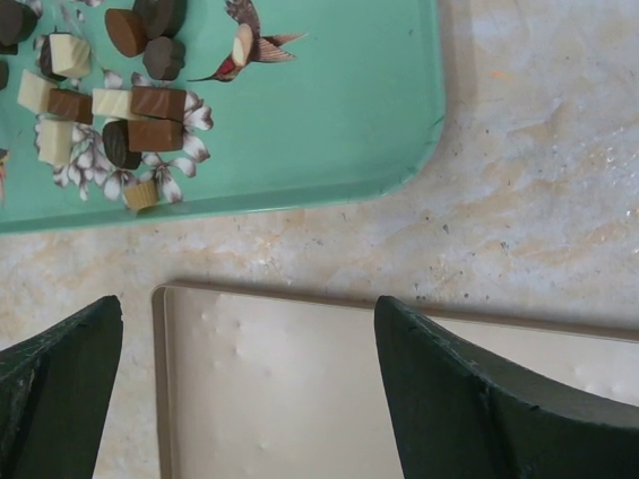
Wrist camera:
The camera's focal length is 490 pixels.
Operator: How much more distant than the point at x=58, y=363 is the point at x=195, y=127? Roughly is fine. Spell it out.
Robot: Nine inches
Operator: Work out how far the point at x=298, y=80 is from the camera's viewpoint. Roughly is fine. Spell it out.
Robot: Eleven inches
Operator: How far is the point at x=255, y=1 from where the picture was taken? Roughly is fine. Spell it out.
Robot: Eleven inches
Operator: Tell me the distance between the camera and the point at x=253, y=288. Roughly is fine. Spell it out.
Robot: Thirteen inches
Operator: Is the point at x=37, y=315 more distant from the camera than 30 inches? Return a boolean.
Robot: False
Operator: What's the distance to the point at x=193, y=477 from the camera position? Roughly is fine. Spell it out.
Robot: Fourteen inches
